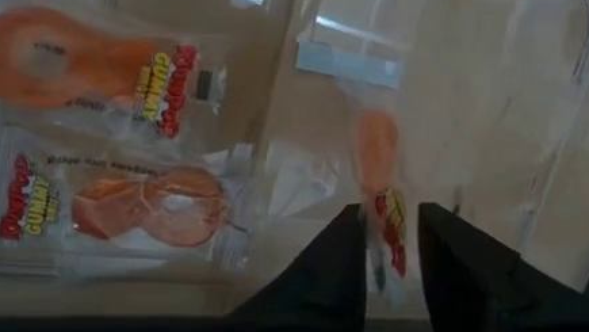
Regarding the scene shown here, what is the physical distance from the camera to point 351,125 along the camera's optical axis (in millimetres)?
161

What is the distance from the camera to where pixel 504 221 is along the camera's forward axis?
0.20m

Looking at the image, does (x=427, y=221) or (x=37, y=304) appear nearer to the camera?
(x=427, y=221)

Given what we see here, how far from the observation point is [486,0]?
15.8 cm

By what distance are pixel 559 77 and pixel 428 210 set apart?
12.8cm

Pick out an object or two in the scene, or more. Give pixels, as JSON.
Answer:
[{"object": "orange ring", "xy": [381, 199]}]

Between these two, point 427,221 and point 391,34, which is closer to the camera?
point 427,221

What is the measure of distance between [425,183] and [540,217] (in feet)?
0.24

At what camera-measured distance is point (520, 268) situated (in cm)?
6.8

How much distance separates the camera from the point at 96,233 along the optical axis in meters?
0.15

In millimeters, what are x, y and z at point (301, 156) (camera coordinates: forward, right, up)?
(161, 3, 4)

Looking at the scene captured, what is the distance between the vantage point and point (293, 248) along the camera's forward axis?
0.17 m

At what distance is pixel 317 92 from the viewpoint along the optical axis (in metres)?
0.15

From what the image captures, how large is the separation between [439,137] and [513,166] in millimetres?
45

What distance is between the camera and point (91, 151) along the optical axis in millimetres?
138

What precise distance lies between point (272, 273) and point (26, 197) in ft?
0.28

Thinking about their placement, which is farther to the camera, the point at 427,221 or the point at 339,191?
the point at 339,191

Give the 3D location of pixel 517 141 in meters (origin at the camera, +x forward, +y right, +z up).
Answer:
(0.184, 0.099, 0.011)
